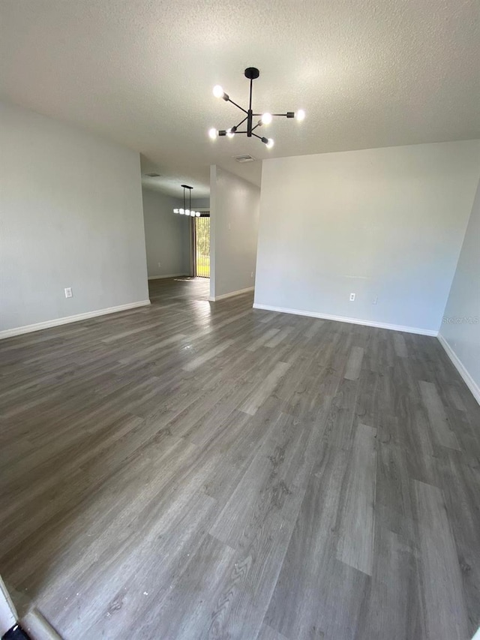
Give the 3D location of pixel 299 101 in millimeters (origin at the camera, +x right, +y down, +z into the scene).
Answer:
(582, -2131, 2572)

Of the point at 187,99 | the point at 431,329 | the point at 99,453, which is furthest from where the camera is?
the point at 431,329

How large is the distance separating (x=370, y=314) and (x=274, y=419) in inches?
118

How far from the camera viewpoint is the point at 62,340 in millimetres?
3129

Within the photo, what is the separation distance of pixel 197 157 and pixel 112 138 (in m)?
1.31

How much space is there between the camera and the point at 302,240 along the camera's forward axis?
4.40 meters

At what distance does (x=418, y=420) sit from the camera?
76.0 inches

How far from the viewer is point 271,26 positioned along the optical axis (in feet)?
5.60

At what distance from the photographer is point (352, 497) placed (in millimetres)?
1316

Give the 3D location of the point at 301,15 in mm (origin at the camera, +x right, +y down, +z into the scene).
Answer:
(377, -1876, 1623)

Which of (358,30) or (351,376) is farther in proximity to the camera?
(351,376)

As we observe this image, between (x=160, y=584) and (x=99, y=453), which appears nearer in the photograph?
(x=160, y=584)

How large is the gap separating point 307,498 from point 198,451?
65cm

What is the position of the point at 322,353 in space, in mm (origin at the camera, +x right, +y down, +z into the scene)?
(962, 383, 3059)

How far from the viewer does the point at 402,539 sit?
1130 mm

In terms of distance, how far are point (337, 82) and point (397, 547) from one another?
3199 millimetres

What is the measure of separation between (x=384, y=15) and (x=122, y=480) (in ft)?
10.0

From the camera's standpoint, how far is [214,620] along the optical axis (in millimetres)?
859

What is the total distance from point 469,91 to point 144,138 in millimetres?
3605

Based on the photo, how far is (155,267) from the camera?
822cm

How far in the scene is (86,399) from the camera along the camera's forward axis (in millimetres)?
2018

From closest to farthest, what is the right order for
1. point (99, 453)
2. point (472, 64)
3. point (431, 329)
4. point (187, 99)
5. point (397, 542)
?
point (397, 542), point (99, 453), point (472, 64), point (187, 99), point (431, 329)

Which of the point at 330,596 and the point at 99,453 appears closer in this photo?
the point at 330,596
